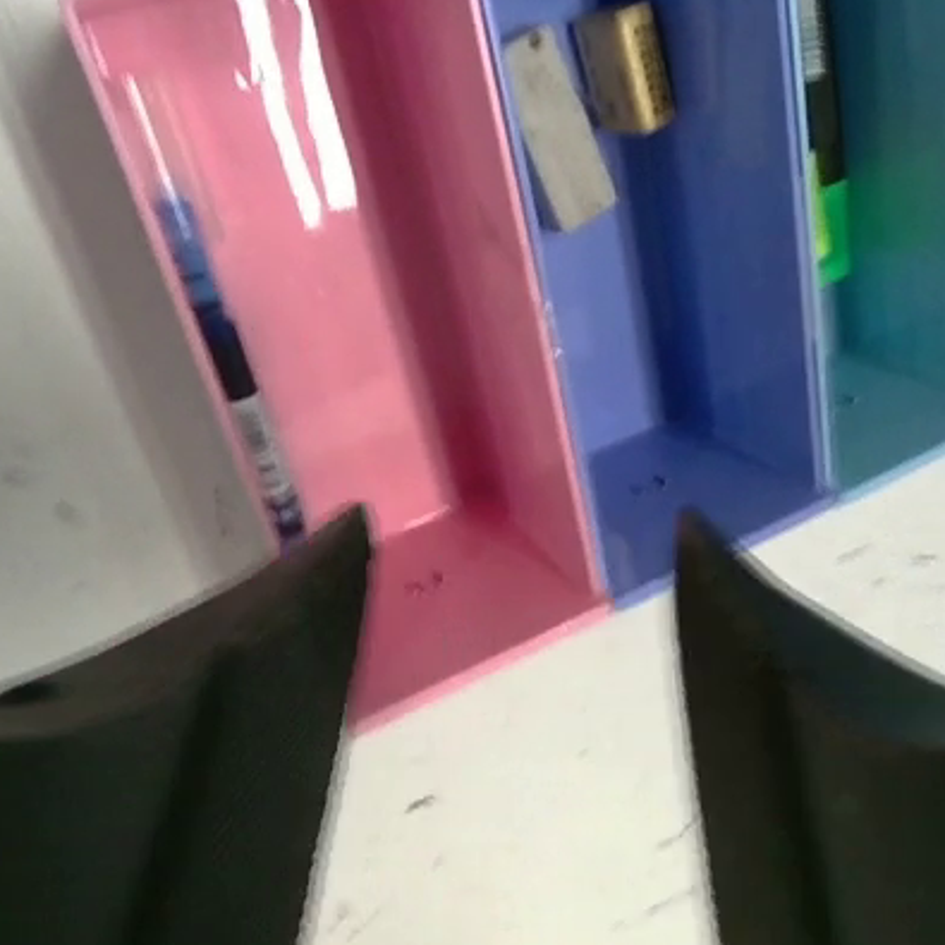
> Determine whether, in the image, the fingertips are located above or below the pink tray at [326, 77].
below
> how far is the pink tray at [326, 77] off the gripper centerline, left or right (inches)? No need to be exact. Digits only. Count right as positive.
-2
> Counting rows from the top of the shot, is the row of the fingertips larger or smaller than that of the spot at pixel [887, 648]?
smaller
